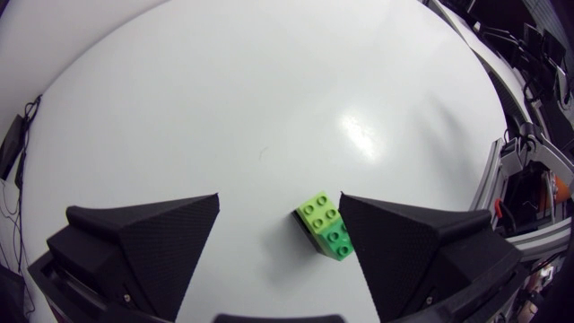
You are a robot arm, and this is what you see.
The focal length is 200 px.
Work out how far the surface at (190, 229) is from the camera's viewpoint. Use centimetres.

8.0 centimetres.

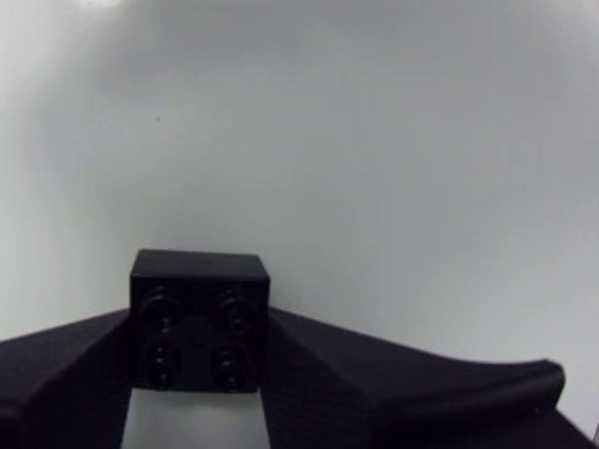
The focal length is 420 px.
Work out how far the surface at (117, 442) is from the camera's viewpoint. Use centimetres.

7.5 centimetres.

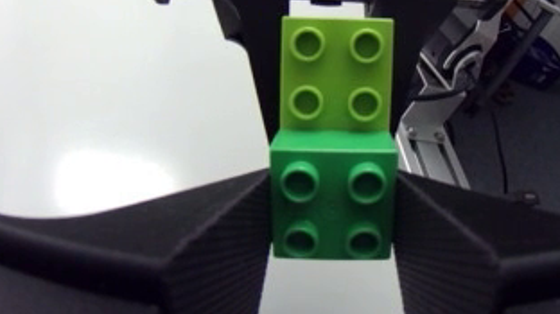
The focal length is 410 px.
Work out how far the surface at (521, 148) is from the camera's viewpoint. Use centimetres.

192.3 centimetres.

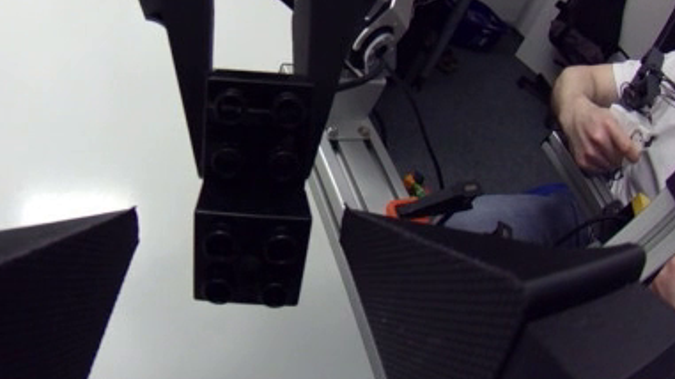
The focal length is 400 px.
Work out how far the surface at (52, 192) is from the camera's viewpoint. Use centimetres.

27.4 centimetres.

